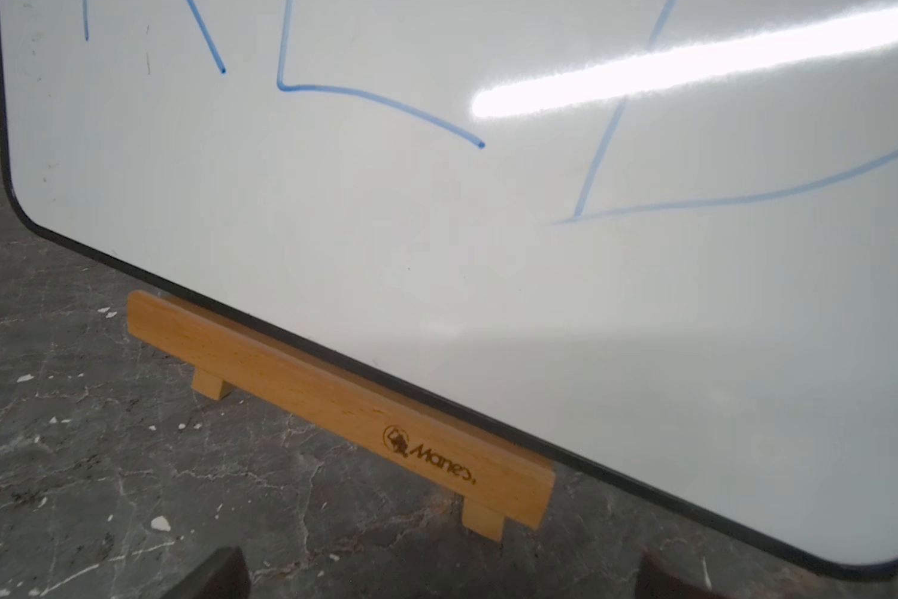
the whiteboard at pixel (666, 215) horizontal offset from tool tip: right: 6 centimetres
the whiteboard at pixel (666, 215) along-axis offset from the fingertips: 6 centimetres
